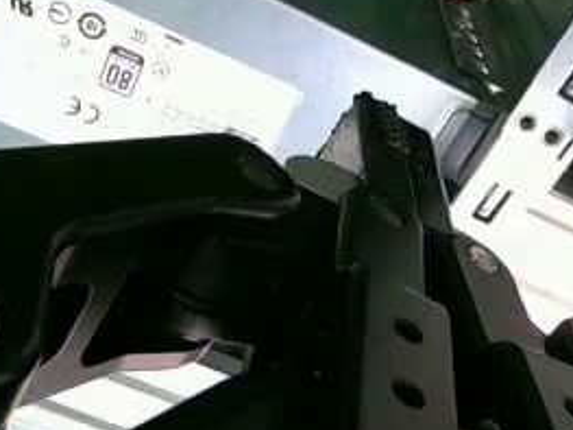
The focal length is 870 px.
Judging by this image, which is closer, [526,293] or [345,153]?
[345,153]

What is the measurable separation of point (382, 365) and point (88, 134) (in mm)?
155

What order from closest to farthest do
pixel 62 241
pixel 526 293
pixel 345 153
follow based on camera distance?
pixel 62 241
pixel 345 153
pixel 526 293

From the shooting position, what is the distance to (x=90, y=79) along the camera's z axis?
21.6 centimetres

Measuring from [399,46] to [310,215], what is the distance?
0.107m

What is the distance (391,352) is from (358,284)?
1.2cm

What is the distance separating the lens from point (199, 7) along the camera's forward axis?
8.05 inches

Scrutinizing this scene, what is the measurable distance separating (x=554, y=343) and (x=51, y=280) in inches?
2.73

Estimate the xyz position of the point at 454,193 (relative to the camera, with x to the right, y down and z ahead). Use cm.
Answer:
(4.2, -0.6, 21.6)

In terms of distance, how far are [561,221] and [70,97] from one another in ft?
0.886

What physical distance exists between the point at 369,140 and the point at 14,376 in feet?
0.282

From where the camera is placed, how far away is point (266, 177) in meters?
0.118

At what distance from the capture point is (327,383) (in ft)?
0.289

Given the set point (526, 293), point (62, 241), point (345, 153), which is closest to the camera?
point (62, 241)

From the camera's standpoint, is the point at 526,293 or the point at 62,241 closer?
the point at 62,241

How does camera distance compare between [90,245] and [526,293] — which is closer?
[90,245]

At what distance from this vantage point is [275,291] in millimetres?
116

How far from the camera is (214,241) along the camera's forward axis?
0.111 meters

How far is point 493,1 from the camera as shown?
0.941 feet

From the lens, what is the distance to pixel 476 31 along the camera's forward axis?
256mm

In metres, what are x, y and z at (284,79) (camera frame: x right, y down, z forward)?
(0.000, -0.033, 0.212)

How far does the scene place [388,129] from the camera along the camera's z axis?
15.5 centimetres

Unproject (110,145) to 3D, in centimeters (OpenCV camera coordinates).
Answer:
(-2.2, -0.9, 10.9)
